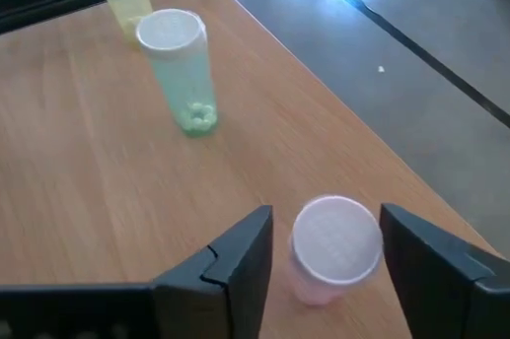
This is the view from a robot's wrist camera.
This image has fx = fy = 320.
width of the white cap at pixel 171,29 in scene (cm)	2.7
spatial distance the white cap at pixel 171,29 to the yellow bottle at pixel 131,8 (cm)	8.5
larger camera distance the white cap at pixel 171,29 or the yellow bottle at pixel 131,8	yellow bottle
